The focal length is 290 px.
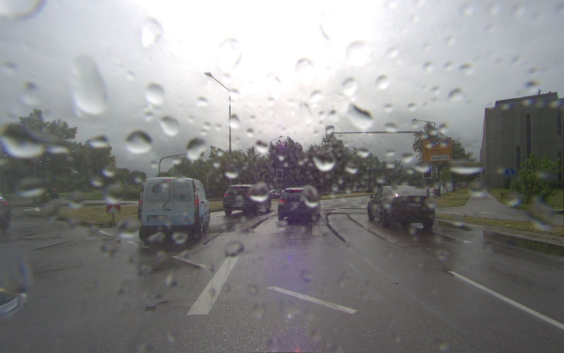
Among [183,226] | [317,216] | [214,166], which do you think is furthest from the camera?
[214,166]

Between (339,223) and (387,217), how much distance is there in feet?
7.35

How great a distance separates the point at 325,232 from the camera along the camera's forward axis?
1003 centimetres

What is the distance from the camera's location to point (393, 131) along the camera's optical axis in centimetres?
2057

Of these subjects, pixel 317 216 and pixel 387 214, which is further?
pixel 317 216

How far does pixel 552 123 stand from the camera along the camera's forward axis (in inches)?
3076

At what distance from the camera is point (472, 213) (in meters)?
18.0

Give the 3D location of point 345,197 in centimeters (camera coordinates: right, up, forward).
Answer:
(861, -208, 3954)

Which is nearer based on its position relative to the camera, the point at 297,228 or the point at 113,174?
the point at 297,228

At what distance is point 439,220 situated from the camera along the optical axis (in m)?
14.2

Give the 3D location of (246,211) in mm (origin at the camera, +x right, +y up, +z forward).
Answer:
(-2241, -1806, 18197)

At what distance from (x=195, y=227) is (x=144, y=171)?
5.52 m

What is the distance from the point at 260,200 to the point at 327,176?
6107cm

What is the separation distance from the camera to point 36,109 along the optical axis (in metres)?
33.0

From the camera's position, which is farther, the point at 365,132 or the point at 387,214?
the point at 365,132

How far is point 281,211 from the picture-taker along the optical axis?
42.5 ft

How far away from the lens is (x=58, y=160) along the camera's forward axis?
1242 inches

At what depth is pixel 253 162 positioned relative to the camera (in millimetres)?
44141

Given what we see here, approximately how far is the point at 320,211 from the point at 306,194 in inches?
80.2

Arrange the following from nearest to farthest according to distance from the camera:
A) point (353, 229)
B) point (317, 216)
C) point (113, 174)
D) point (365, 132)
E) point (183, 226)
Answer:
point (183, 226) < point (353, 229) < point (317, 216) < point (365, 132) < point (113, 174)

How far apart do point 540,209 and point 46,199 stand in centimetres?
4516

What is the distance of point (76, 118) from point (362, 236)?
2022 centimetres

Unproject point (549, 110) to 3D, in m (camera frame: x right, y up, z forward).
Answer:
(72.64, 18.76, 78.53)
